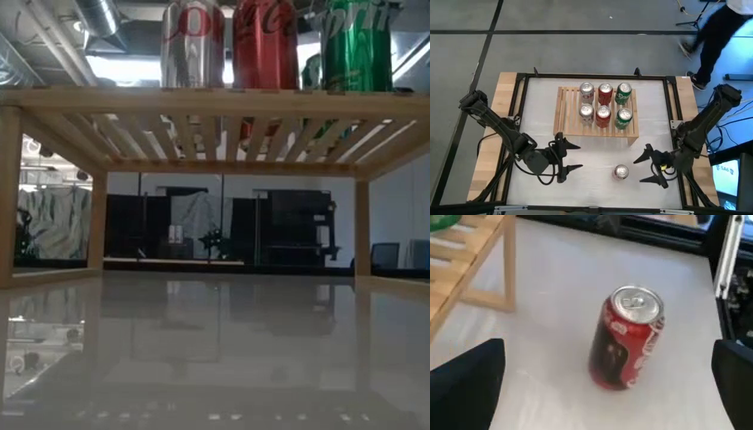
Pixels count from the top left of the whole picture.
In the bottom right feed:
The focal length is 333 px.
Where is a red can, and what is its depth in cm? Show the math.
Position in the image: (627, 338)
Endpoints: (596, 330), (654, 346)
Size in the image = sqrt((654 - 596)**2 + (346 - 330)**2) = 60 px
Real size ~ 6.1 cm
Distance from the camera = focal length * real size / size in the image = 333 * 6.1 / 60 = 33.9 cm
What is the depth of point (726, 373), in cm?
9.5
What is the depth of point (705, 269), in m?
0.59
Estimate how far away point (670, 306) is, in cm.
51.5
